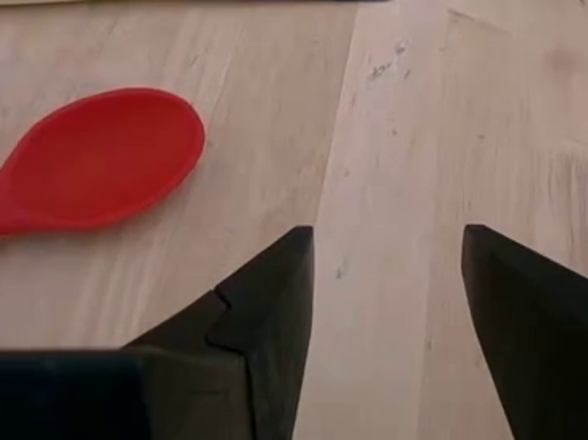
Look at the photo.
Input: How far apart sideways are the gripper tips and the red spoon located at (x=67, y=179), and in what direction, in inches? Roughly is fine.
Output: 4 in left
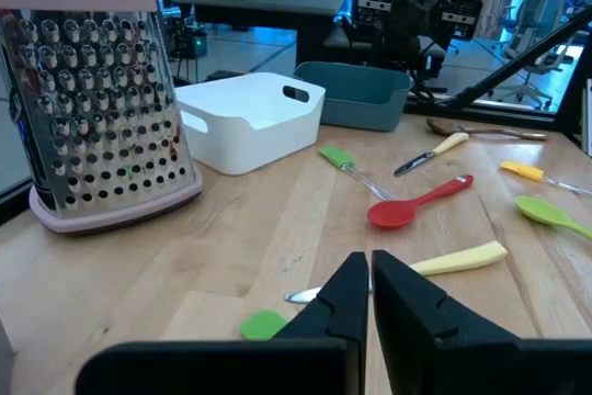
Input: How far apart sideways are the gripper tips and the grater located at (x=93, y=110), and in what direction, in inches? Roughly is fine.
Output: 8 in left
